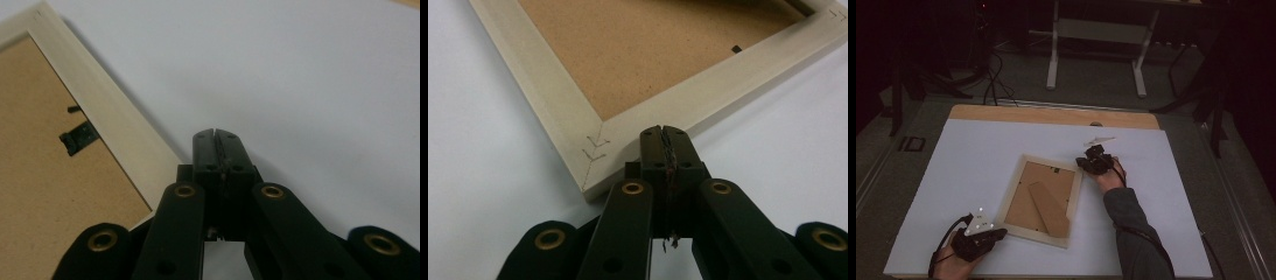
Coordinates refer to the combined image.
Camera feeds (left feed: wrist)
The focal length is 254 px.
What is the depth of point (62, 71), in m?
0.171
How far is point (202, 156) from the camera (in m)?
0.087
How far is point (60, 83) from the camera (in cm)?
16.7
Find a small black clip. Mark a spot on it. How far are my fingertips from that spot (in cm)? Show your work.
Where the fingertips would meet: pixel (208, 159), depth ≈ 11.2 cm
Small black clip: pixel (79, 139), depth ≈ 14.8 cm
Forward = object depth - fingertip depth = 14.8 - 11.2 = 3.6 cm
Right of the fingertips ≈ -7.2 cm
Down from the fingertips ≈ -0.9 cm
Distance = √(forward² + right² + down²) = √(3.6² + (-7.2)² + (-0.9)²) = 8.1 cm
